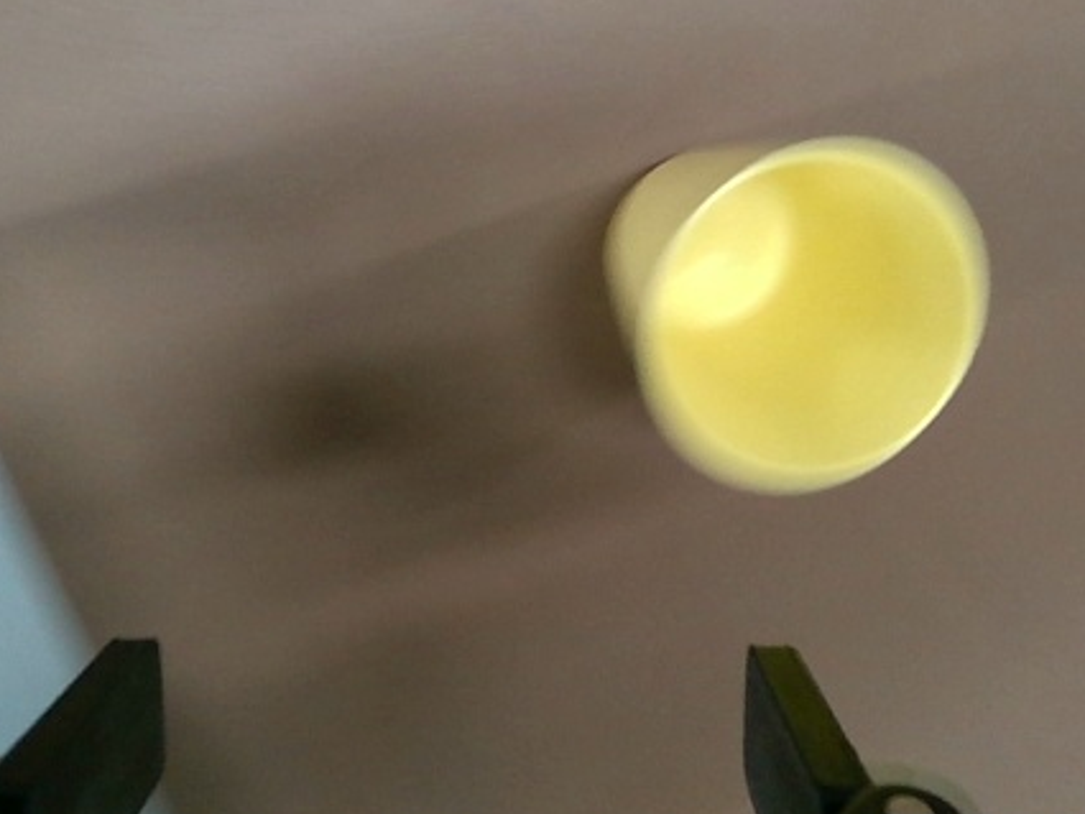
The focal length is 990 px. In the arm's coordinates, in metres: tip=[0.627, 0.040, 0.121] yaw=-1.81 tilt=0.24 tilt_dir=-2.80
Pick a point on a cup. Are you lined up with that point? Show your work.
Cup: pixel (800, 289)
Where the gripper would land: (426, 377)
Error right in the picture ≈ 0.105 m
Error up in the picture ≈ 0.026 m
Picture right, in the arm's axes = (cos(yaw), sin(yaw)) = (cos(-1.81), sin(-1.81)) = (-0.237, -0.972)
Picture up, in the arm's axes = (-sin(yaw), cos(yaw)) = (0.972, -0.237)
Move = error right × picture right + error up × picture up = 0.105 × (-0.237, -0.972) + 0.026 × (0.972, -0.237) = (0.000, -0.108) m
Goal = tip + move = (0.627, 0.040) + (0.000, -0.108) = (0.627, -0.068) m
Distance to move = √(0.000² + (-0.108)²) = 0.108 m
Lined up (within 0.02 m)? 0.108 ≥ 0.02, so no
